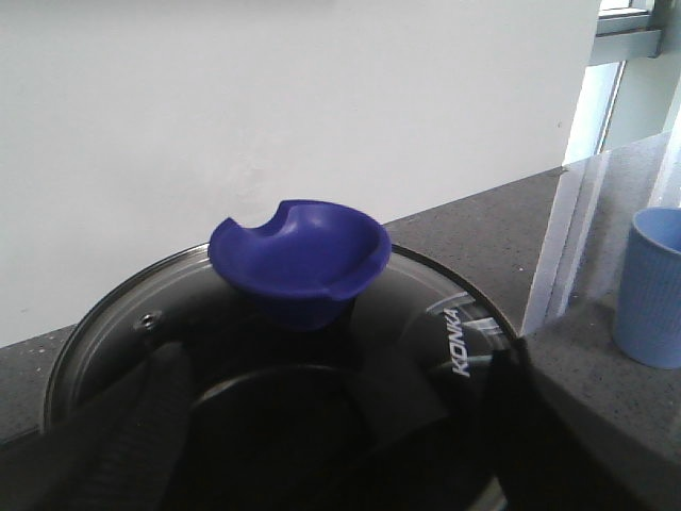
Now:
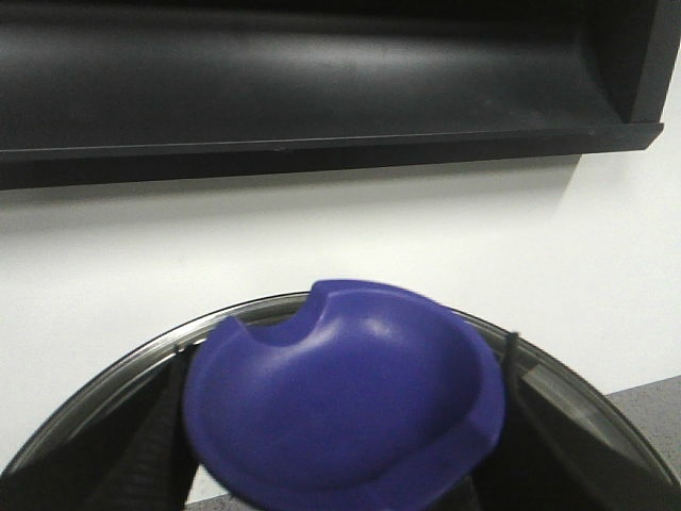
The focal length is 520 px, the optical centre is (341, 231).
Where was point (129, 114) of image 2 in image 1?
out of view
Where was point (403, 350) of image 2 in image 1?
moved
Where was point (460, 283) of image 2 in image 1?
[232, 89]
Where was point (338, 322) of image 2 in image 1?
moved
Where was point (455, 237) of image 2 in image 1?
[217, 27]
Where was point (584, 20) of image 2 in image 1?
out of view
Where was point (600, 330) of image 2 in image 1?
[397, 146]
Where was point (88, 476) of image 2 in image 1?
on the gripper
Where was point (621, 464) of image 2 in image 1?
on the gripper
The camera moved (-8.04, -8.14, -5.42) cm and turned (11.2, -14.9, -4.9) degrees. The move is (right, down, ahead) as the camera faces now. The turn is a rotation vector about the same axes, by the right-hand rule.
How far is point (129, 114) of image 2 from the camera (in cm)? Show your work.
Match in image 1: out of view, so can't triangulate
Depth ≈ 31.7 cm
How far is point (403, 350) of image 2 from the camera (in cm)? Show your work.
Match in image 1: it moved, so can't triangulate
Depth ≈ 10.0 cm
